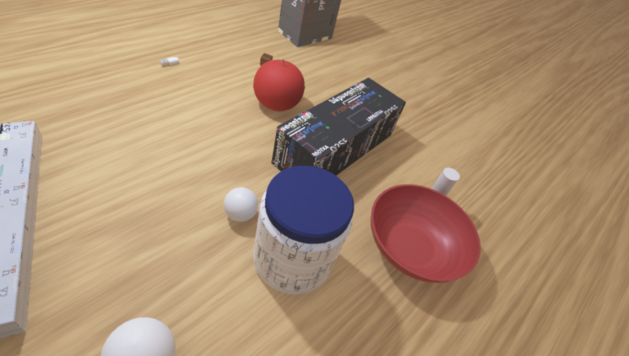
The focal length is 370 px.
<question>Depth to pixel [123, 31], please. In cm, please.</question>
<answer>65.2 cm</answer>
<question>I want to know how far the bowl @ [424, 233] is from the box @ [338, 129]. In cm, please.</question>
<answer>17.5 cm</answer>
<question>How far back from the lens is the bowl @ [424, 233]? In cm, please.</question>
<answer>48.3 cm</answer>
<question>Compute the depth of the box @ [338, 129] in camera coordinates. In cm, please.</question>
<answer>48.4 cm</answer>
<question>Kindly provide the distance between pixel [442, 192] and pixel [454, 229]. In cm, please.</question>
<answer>5.0 cm</answer>
